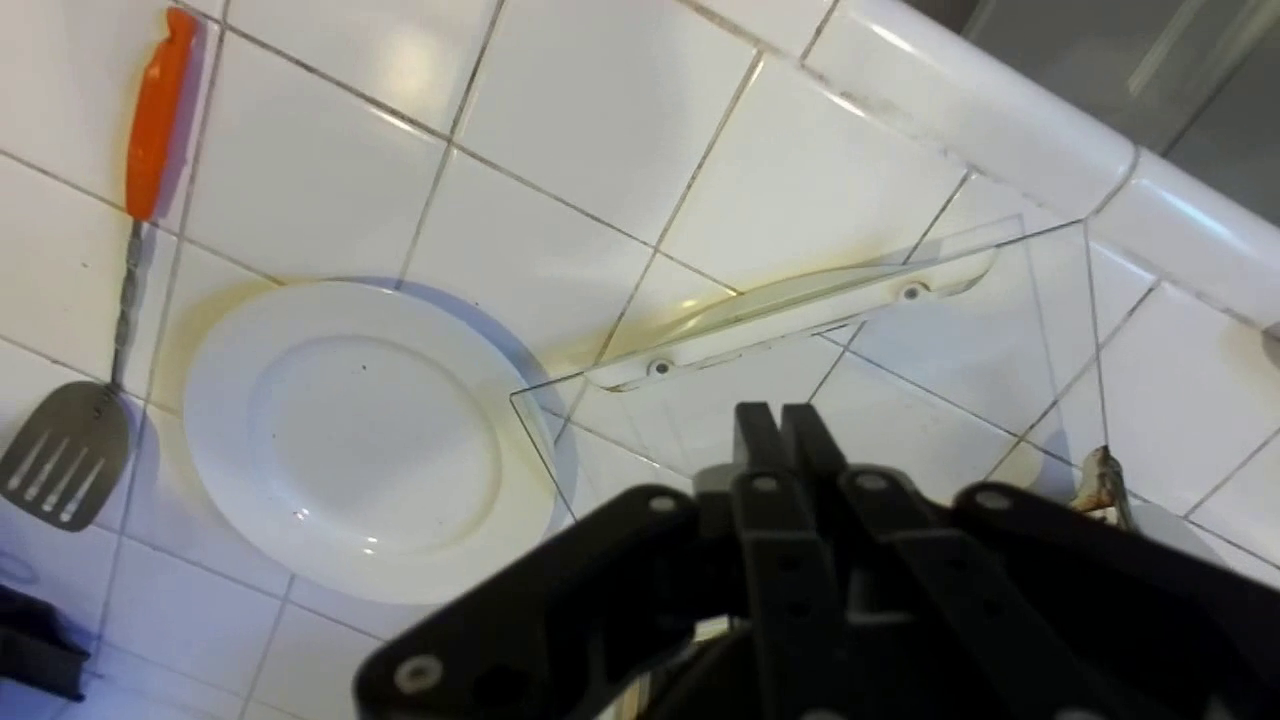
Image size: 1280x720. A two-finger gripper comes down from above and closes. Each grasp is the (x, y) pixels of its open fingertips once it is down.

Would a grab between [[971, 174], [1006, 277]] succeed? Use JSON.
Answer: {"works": false, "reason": "slips"}

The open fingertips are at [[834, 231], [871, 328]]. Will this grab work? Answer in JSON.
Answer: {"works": true}

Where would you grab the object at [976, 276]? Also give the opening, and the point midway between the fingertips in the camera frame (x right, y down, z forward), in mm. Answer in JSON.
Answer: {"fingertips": [[789, 247], [816, 346]], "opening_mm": 55, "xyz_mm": [79, -33, 363]}

